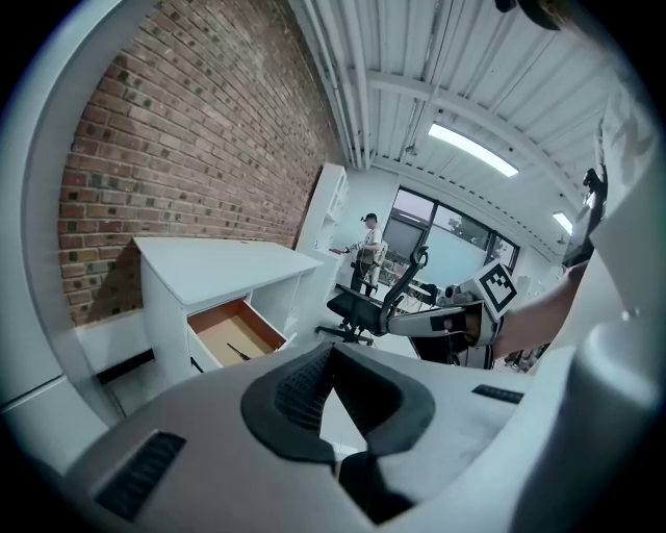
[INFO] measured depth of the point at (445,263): 3.230 metres
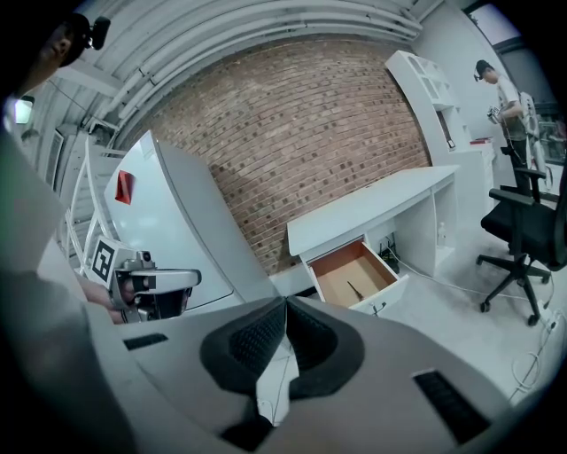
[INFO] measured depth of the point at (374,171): 1.039 metres
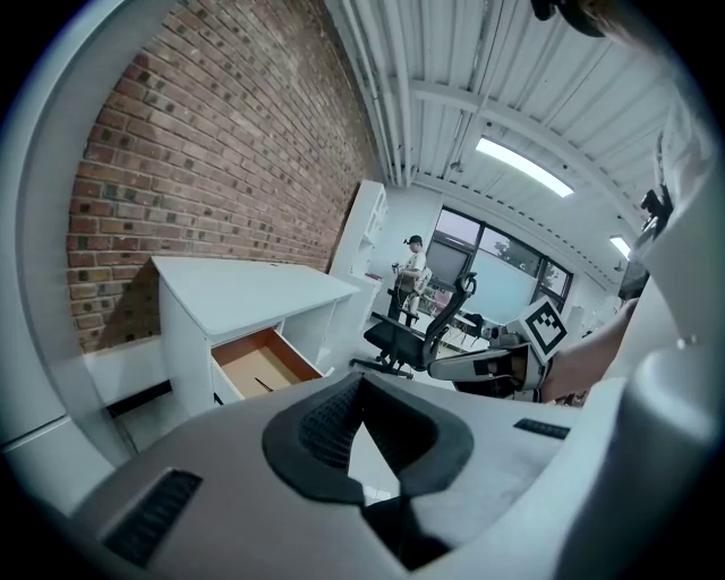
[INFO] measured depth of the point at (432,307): 3.470 metres
